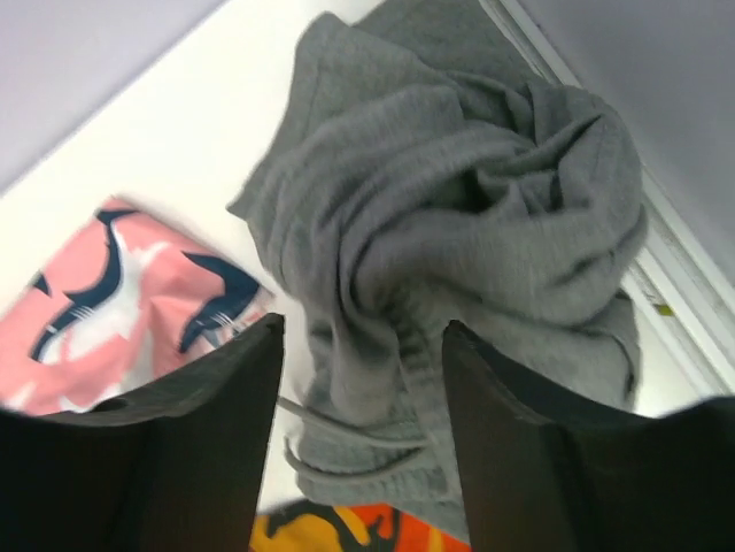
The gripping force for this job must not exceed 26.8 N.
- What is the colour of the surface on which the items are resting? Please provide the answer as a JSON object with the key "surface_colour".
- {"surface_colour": "white"}
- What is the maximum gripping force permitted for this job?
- 26.8 N
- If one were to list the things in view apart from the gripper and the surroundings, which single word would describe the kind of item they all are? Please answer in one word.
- Fabrics
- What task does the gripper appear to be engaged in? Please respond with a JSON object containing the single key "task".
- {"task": "picking up or sorting fabric items"}
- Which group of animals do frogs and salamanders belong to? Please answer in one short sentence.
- Frogs and salamanders are amphibians.
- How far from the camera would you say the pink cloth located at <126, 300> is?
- Approximately 33.1 centimetres.
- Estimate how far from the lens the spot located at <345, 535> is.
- Roughly 30.7 centimetres from the viewpoint.
